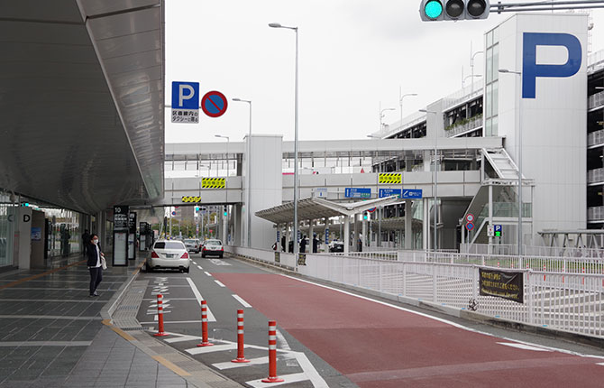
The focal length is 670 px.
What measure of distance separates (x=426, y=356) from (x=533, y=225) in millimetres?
48448

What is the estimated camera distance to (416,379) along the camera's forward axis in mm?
8383

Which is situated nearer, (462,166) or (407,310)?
(407,310)

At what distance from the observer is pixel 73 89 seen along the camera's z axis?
9.45 meters

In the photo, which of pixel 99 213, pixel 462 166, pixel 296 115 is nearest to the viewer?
pixel 296 115

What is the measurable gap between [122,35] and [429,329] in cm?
824

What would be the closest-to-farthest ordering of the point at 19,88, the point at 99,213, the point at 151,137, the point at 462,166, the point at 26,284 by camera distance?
the point at 19,88 < the point at 151,137 < the point at 26,284 < the point at 99,213 < the point at 462,166

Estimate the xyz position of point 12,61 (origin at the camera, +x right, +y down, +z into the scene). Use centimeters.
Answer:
(-346, -158, 795)

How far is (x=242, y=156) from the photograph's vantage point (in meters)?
62.8

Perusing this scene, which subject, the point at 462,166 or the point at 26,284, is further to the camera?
the point at 462,166

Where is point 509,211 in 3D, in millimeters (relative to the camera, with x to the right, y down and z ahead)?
(16705, 1413, 53531)

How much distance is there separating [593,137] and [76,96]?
5415 cm

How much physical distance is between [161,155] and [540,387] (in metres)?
14.7

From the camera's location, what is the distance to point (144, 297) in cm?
1962

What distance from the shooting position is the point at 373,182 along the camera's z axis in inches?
2293

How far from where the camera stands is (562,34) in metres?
44.6

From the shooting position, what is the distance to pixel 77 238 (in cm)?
5316

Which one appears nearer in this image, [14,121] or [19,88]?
[19,88]

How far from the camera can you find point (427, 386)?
7.99 meters

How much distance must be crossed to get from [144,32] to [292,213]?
1189 inches

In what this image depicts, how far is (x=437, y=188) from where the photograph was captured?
58.1 m

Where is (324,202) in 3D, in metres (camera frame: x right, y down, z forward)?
(1.01, 0.38, 29.39)

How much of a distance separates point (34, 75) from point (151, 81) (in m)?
1.87
